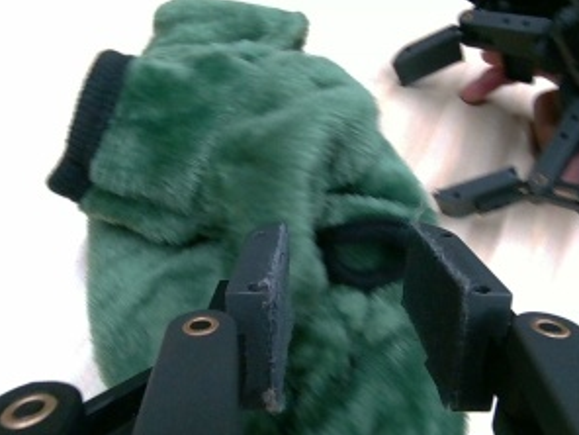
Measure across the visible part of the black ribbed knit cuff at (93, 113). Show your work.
Real size ~ 4.9 cm
Opposite edges: (63, 197), (116, 52)
Size in the image = sqrt((116 - 63)**2 + (197 - 52)**2) = 154 px
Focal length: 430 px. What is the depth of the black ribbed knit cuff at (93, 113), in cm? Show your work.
Distance = focal length * real size / size in the image = 430 * 4.9 / 154 = 13.7 cm
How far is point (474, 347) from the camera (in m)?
0.075
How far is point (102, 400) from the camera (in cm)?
6.6
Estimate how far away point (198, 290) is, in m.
0.130
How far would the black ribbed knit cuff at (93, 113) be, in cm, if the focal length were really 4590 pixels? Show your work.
Distance = focal length * real size / size in the image = 4590 * 4.9 / 154 = 146.0 cm
